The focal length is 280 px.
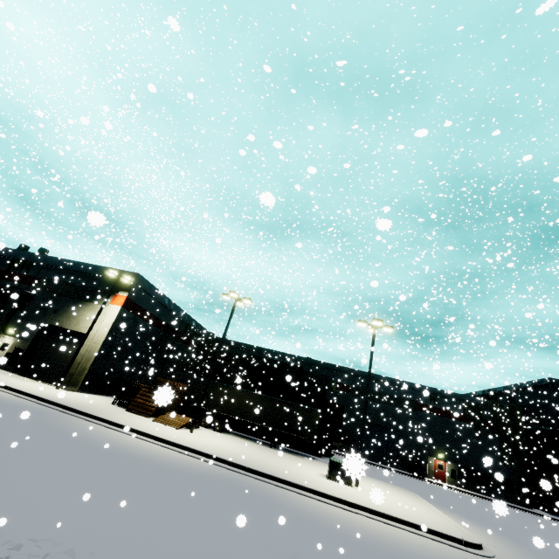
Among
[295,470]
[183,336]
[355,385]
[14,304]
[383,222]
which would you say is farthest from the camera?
[355,385]

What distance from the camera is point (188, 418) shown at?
19922 millimetres

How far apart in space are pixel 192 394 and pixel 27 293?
18.6 metres

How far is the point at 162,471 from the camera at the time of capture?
10.1 m

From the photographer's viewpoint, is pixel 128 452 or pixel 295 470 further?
pixel 295 470

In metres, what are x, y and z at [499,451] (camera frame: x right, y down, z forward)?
(27.48, 21.47, 34.97)

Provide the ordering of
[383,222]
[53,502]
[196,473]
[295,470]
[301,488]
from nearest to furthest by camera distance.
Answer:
[383,222] < [53,502] < [196,473] < [301,488] < [295,470]

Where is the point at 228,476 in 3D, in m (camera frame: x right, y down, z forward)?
(-2.17, 8.35, 11.85)

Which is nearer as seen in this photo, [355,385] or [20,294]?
[20,294]

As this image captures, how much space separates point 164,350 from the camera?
1318 inches

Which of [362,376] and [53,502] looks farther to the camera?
[362,376]

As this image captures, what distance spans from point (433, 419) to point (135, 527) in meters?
41.5

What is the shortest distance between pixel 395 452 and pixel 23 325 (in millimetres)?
44217

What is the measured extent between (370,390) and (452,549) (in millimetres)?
30608

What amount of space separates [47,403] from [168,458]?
924cm

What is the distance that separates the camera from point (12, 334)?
25578mm

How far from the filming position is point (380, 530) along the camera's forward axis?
10414 mm

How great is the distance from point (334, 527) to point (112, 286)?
23526 mm

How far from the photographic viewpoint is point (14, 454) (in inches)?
313

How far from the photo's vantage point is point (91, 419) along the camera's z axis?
48.8ft

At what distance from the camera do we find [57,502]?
20.0 ft

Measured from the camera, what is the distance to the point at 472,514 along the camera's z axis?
19.3 meters

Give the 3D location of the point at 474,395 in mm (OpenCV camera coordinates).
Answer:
(38458, 22799, 55062)
